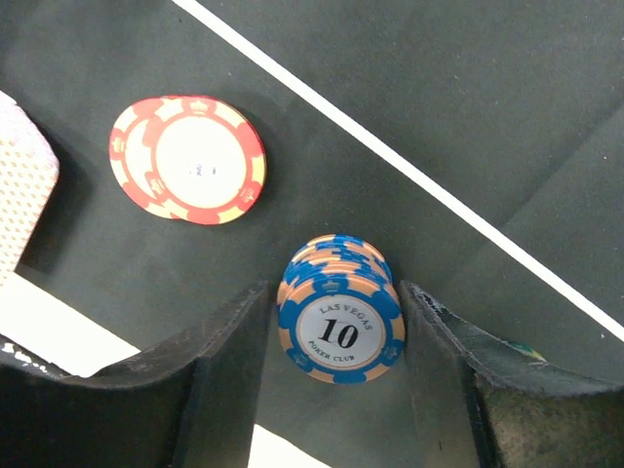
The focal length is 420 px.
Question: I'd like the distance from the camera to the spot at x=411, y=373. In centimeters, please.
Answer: 11.7 cm.

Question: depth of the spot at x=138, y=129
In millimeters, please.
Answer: 138 mm.

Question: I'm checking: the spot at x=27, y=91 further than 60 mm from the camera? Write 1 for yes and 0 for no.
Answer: 1

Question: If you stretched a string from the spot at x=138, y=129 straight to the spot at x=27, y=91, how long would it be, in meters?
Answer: 0.048 m.

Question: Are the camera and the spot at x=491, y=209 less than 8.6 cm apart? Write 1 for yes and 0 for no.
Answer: 0

